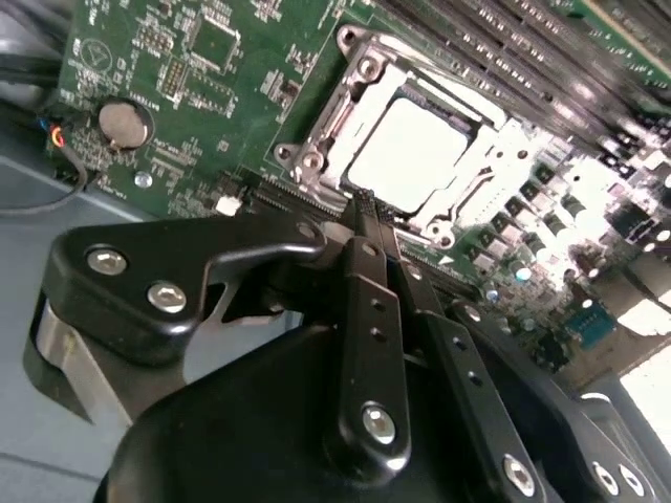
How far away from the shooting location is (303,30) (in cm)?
16.3

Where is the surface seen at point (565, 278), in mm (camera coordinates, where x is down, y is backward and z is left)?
(16, -231, -129)

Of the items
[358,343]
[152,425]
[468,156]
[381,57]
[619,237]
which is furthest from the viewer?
[619,237]

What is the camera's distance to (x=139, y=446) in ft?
0.173

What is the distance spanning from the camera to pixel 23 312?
0.463 feet

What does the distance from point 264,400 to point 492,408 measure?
42mm

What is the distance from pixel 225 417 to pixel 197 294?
24mm

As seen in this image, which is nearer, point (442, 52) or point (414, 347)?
point (414, 347)

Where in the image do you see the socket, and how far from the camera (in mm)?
(414, 158), 183 mm

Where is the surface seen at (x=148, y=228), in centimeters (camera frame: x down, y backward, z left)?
(-0.4, -8.5, 3.8)

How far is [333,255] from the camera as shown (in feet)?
0.390

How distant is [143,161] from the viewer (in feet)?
0.634

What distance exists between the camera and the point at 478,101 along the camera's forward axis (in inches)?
6.93

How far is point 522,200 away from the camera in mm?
203

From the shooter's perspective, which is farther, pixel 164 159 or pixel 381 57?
pixel 164 159

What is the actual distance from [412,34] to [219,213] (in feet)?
0.366

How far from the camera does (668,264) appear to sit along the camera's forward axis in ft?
0.677

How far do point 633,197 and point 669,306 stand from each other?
0.059 metres
